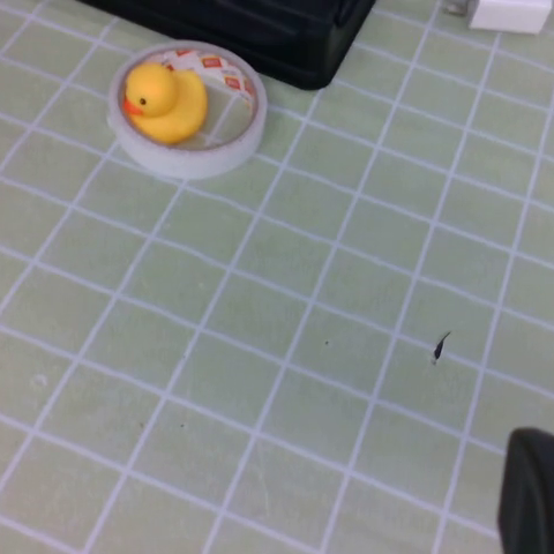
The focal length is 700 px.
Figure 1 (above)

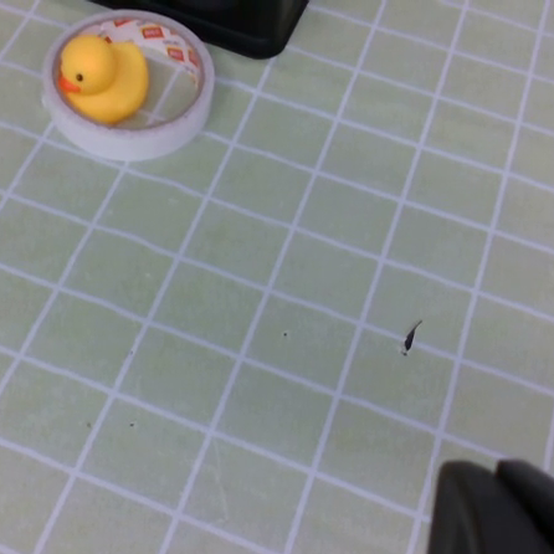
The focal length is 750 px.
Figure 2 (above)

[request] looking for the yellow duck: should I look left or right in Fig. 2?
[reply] Left
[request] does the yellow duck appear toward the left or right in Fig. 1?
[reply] Left
